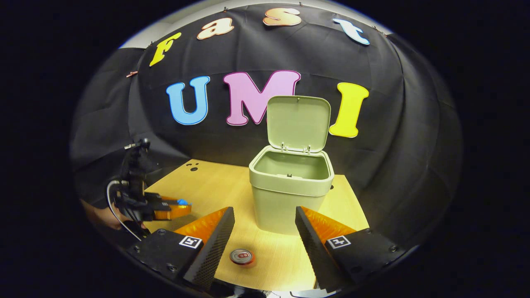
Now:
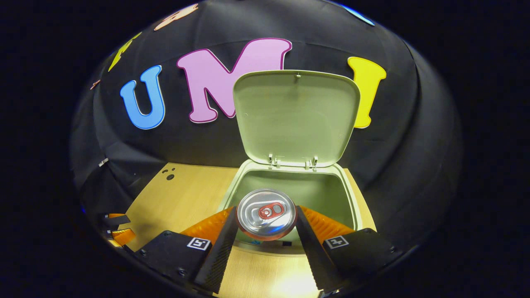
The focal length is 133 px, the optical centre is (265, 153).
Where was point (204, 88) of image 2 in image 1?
[241, 101]
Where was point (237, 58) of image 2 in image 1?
[266, 83]
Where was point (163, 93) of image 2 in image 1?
[208, 99]
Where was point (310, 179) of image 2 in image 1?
[307, 163]
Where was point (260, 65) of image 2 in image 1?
[279, 89]
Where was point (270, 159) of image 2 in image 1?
[282, 145]
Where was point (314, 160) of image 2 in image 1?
[308, 147]
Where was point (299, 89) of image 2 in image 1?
[299, 106]
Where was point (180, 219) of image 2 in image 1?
[199, 198]
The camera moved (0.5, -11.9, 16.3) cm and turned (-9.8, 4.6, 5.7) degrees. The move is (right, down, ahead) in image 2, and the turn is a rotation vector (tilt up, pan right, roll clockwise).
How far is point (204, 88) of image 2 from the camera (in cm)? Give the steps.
In image 1: (241, 101)
Lens distortion: too large to triangulate
Depth by eye ≈ 32.4 cm
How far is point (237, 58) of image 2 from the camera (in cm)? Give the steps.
In image 1: (266, 83)
Lens distortion: too large to triangulate
Depth by eye ≈ 26.0 cm
